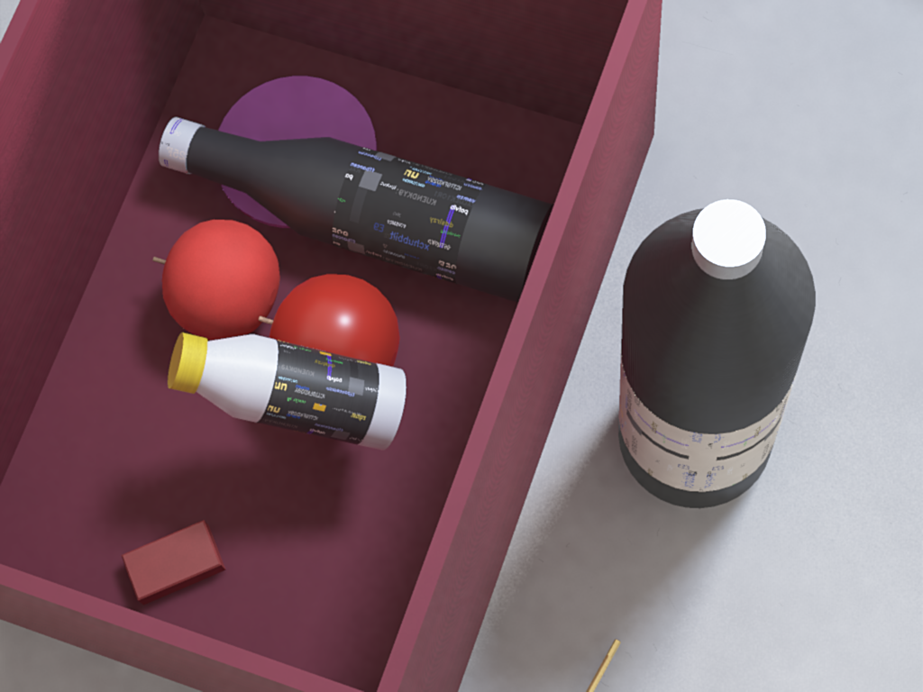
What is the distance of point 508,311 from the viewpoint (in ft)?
3.704

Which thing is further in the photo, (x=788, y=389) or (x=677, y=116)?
(x=677, y=116)

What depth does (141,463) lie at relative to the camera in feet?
3.659

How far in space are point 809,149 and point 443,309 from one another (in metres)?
0.240

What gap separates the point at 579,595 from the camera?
3.532ft

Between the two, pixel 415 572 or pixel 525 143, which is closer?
pixel 415 572

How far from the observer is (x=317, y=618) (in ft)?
3.542

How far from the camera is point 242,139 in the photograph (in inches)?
44.33

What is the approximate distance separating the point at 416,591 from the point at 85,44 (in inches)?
14.80

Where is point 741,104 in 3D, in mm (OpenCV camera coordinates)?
(169, -146, 1164)

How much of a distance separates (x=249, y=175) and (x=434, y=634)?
334 mm

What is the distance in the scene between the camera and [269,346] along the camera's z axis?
1.010m

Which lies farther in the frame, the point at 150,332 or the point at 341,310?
the point at 150,332

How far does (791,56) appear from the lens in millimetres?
1171

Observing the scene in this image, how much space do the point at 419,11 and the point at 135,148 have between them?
0.650ft

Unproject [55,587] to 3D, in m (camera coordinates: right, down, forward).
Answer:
(-0.184, 0.109, 0.872)

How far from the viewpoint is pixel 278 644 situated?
42.38 inches

